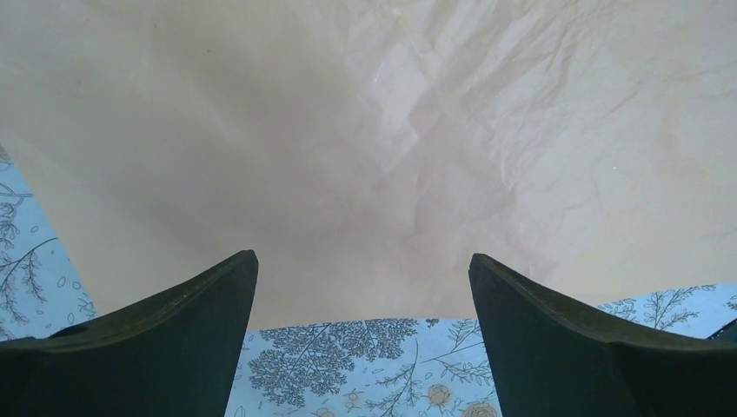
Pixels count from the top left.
Measured at the fingertips, my distance to the paper seen at (369, 139) is 10 cm.
